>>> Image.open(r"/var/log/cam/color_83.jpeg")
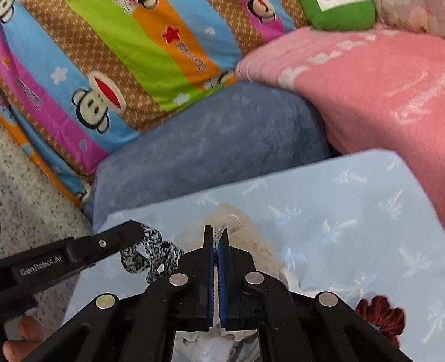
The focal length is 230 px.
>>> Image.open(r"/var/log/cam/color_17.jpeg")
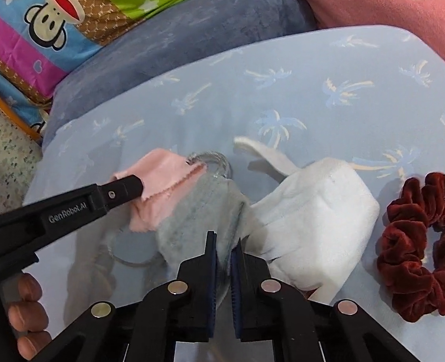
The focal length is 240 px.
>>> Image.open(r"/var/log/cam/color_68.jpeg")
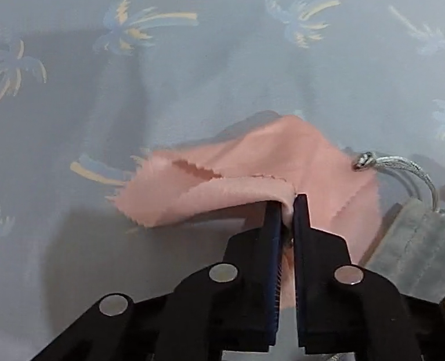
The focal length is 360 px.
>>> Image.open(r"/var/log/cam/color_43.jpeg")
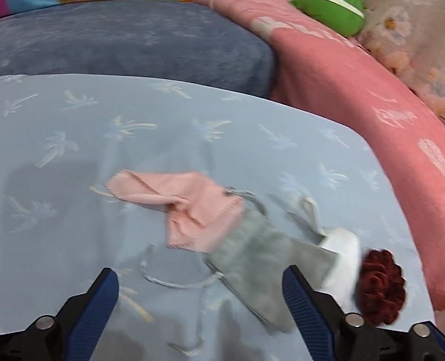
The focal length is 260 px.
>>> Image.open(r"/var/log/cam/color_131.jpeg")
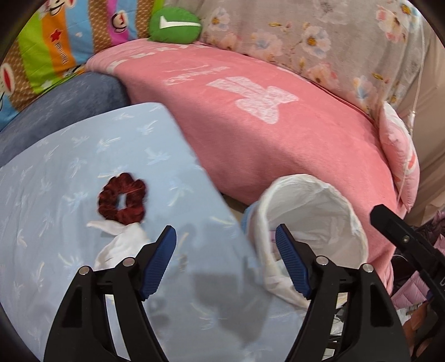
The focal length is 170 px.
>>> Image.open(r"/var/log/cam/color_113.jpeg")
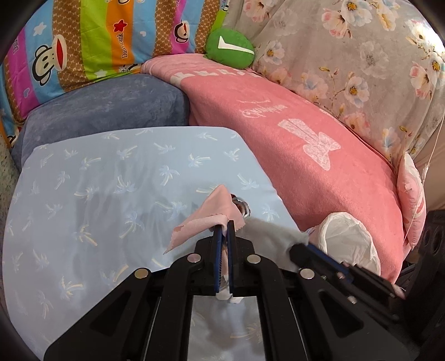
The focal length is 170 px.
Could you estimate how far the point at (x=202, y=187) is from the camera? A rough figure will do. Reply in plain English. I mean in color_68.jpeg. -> Estimated at 139 millimetres.
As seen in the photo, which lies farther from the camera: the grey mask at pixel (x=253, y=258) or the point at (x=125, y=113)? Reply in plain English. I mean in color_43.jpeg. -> the point at (x=125, y=113)
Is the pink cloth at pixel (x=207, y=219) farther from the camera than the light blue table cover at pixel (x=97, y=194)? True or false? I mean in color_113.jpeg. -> false
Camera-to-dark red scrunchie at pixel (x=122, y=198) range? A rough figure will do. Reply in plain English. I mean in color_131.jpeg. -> Maybe 223 millimetres.
